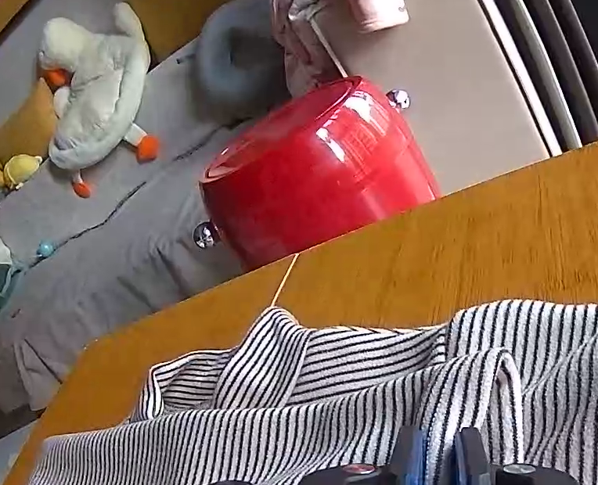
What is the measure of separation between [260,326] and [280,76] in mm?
1234

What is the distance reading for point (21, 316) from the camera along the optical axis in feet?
4.865

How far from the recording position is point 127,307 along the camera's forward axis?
3.973 ft

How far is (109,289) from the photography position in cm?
120.5

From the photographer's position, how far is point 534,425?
135 millimetres

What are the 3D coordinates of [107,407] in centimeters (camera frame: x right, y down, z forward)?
(-14.1, 11.2, 39.0)

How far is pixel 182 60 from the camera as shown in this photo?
1.566 m

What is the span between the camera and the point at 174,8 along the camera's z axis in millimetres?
1626

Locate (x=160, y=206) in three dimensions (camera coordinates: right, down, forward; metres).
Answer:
(-0.306, -0.082, 1.258)

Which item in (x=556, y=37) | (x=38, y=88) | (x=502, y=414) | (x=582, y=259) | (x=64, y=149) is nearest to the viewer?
(x=502, y=414)

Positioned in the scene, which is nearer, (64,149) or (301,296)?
(301,296)

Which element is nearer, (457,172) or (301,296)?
(301,296)

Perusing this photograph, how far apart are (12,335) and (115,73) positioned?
80.4 cm

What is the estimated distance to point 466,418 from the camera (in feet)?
0.417

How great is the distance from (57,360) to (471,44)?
3.920 ft

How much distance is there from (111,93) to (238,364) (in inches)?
62.50

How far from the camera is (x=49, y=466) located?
11.49 inches

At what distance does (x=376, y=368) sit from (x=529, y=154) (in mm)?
714

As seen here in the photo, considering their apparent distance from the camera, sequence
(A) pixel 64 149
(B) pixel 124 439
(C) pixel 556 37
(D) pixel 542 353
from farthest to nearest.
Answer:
1. (A) pixel 64 149
2. (C) pixel 556 37
3. (B) pixel 124 439
4. (D) pixel 542 353

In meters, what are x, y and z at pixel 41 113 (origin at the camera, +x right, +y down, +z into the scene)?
(-0.947, -0.472, 1.942)

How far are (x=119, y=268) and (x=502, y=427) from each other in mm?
1146

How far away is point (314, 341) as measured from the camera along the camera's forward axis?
0.239 meters

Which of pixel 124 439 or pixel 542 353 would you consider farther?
pixel 124 439
